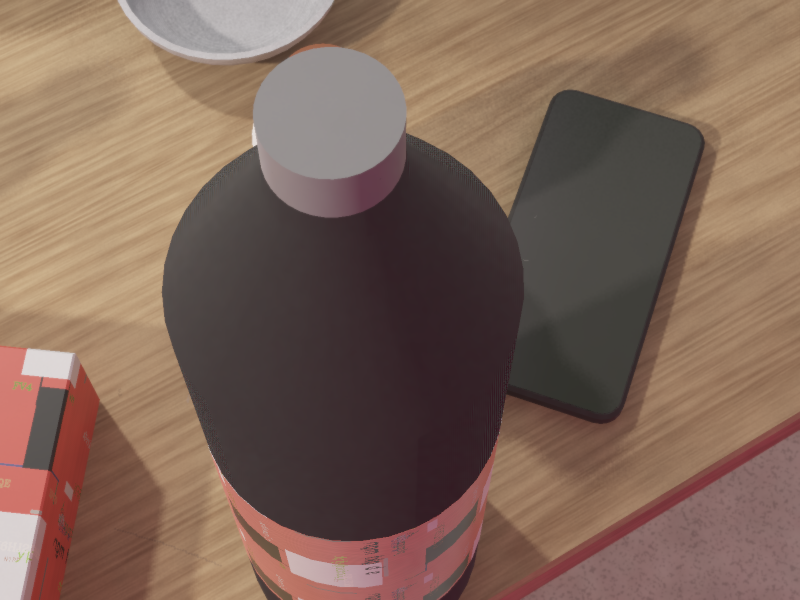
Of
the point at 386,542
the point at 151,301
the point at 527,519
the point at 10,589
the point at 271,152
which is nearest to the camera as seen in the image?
the point at 271,152

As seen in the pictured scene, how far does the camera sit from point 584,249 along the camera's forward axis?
617mm

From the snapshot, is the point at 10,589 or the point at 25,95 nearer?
the point at 10,589

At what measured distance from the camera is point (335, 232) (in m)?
0.30

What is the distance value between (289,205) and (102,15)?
1.324ft

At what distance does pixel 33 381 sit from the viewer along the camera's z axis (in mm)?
547

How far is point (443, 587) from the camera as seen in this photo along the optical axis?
51.3 cm

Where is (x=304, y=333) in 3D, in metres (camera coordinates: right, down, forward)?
(-0.021, 0.007, 0.325)

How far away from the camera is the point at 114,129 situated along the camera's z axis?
2.130ft

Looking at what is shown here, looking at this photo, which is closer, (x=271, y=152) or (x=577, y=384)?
(x=271, y=152)

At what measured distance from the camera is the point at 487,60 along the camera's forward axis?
664 millimetres

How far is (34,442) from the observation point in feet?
1.76

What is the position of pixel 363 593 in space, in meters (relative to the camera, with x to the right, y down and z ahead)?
(-0.012, 0.093, 0.474)

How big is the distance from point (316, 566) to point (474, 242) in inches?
5.83

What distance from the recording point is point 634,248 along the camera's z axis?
617 millimetres

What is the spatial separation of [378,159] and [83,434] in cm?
32.2

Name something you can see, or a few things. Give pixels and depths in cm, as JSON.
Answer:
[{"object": "bottle", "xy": [347, 338], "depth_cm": 32.5}]

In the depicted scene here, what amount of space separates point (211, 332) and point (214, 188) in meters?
0.04
